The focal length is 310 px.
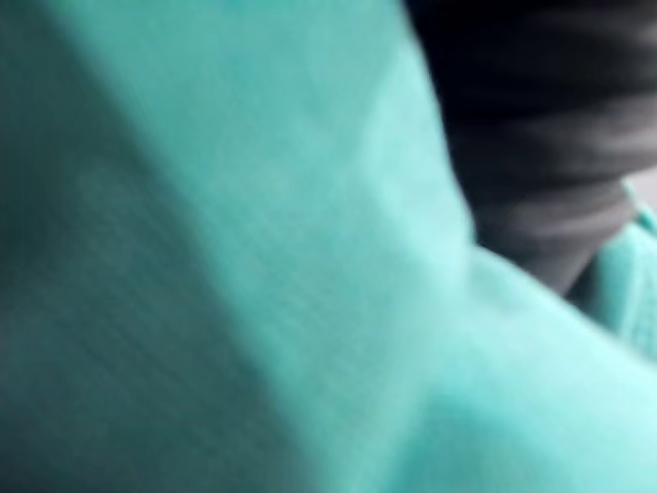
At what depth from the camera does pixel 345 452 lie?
1.11 inches

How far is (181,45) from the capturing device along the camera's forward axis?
2.6 centimetres

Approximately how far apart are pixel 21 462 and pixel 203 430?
23 mm

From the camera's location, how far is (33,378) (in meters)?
0.026

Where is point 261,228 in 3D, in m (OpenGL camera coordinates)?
(-0.007, 0.002, -0.028)

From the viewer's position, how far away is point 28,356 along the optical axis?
0.026 m

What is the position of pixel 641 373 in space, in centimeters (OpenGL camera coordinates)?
(4.2, -1.6, -4.2)

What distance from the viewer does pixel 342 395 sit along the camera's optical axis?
0.029 m

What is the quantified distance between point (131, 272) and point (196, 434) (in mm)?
23

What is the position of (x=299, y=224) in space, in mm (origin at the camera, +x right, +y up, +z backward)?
(-4, 3, -29)

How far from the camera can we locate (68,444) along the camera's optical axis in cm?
3.7

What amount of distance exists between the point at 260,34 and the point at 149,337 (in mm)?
28

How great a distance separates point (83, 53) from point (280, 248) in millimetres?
22

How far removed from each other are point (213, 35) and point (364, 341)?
0.030m

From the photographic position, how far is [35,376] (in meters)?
0.026

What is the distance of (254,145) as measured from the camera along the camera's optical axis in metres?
0.028

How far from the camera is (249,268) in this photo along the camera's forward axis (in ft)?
0.091
